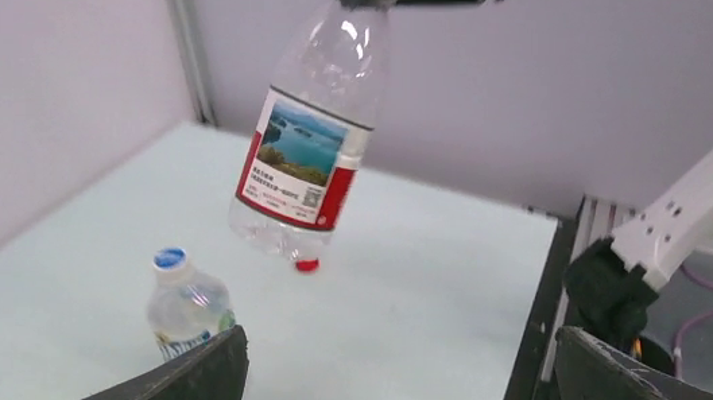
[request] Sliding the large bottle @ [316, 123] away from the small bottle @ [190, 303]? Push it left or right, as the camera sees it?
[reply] right
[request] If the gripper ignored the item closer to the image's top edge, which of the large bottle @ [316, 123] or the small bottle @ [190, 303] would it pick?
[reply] the small bottle
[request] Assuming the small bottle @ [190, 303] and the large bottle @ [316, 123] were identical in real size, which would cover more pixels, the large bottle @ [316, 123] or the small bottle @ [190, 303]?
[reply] the large bottle
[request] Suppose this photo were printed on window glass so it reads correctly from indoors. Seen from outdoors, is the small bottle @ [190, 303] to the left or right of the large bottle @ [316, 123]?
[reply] right
